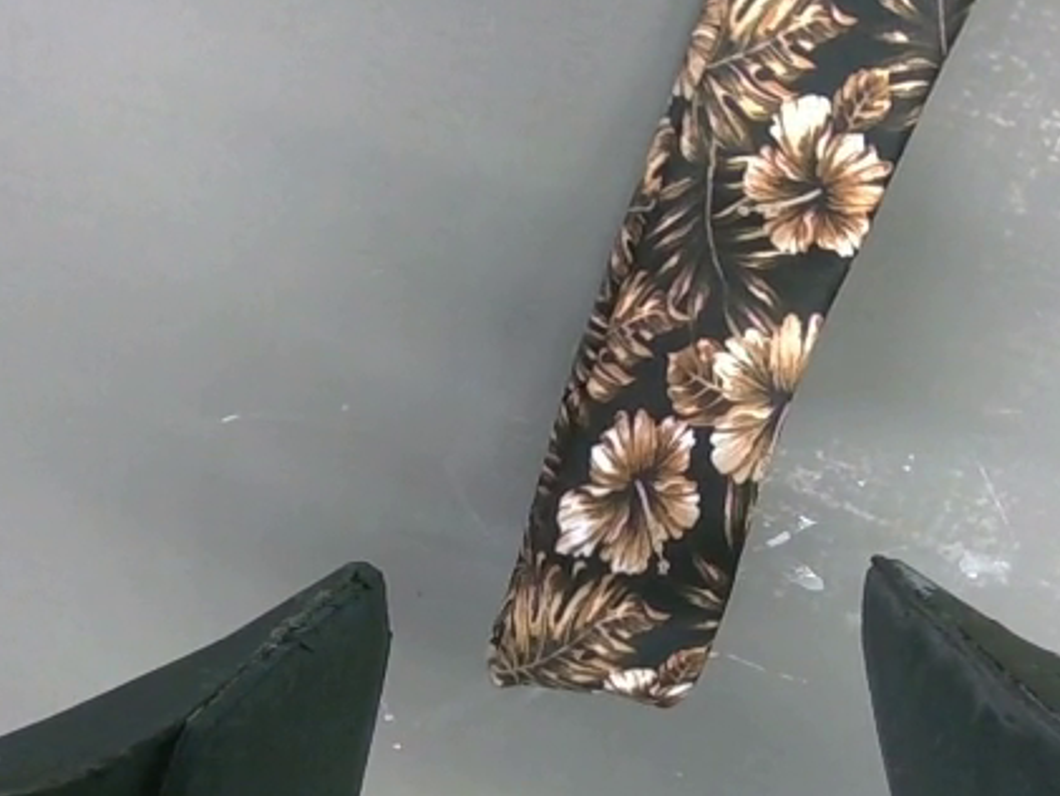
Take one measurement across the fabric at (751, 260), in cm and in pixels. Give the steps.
Real span ≈ 3.5 cm
Endpoints: (631, 209), (835, 296)
Apparent span = √((835 − 631)² + (296 − 209)²) = 222 px
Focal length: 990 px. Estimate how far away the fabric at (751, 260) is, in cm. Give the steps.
Depth = focal length × real span ÷ apparent span = 990 × 3.5 ÷ 222 = 15.6 cm
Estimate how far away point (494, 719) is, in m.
0.231
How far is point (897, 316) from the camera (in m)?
0.178
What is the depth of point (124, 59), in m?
0.191
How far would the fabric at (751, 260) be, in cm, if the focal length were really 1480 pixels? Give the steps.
Depth = focal length × real span ÷ apparent span = 1480 × 3.5 ÷ 222 = 23.3 cm
